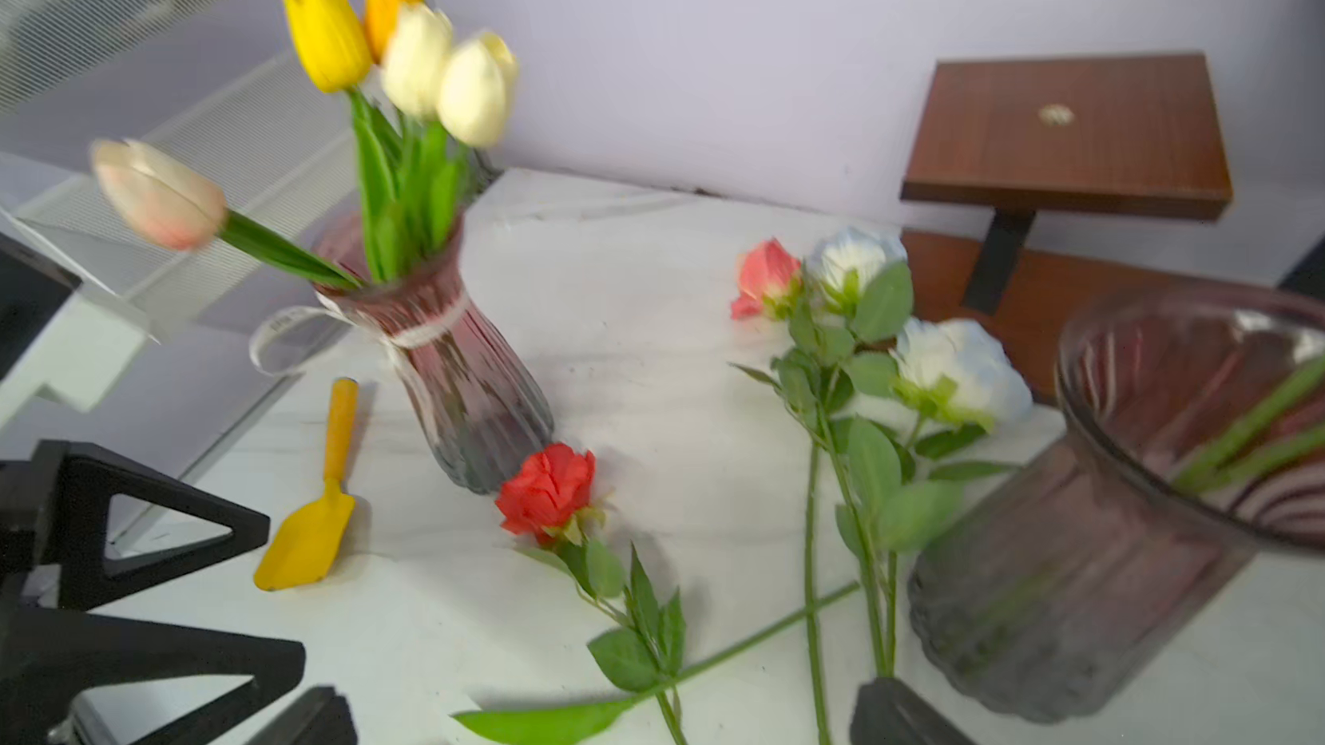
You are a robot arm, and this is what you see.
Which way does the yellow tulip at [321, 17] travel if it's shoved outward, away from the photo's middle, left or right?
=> left
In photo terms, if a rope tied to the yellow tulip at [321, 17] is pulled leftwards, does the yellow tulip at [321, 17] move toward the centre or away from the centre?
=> away from the centre
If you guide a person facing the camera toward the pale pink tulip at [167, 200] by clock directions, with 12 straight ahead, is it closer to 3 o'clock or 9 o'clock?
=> 3 o'clock
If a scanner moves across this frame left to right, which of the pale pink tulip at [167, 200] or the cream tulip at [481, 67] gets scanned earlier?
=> the pale pink tulip
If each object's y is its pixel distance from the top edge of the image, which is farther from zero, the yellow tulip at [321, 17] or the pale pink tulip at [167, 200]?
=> the pale pink tulip
